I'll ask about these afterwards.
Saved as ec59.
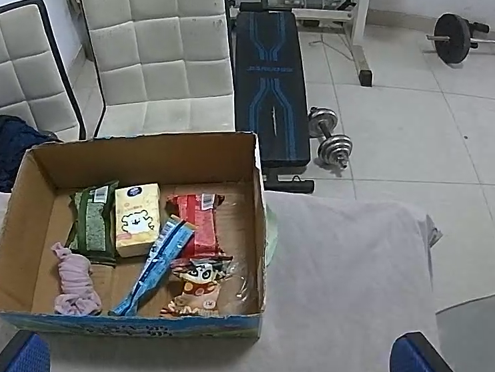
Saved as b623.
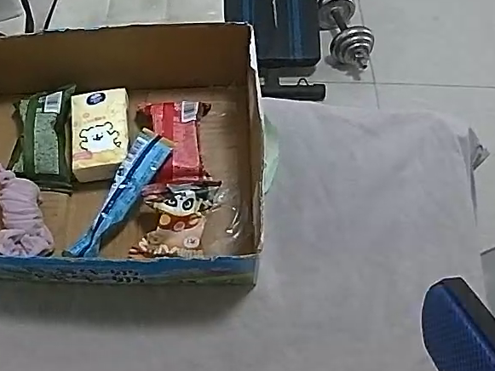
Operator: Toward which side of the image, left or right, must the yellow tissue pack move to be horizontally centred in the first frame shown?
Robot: right
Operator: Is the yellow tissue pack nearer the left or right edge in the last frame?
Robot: left
